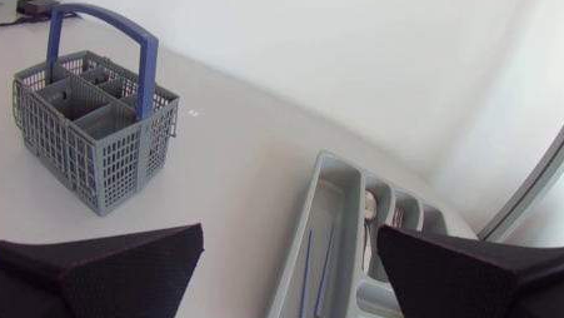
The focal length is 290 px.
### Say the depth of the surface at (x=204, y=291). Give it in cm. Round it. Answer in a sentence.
From the lens, the surface at (x=204, y=291) is about 28 cm away.

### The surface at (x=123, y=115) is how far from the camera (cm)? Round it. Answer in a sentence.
The surface at (x=123, y=115) is at a depth of 30 cm.

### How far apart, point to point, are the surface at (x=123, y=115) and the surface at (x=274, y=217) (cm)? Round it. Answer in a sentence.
As the crow flies, the surface at (x=123, y=115) to the surface at (x=274, y=217) is 25 cm.

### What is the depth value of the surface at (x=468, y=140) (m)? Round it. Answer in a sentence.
From where the picture was taken, the surface at (x=468, y=140) is about 0.71 m away.

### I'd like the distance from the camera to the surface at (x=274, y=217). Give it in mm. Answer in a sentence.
The surface at (x=274, y=217) is at a depth of 415 mm.

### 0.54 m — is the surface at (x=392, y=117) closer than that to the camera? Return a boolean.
False

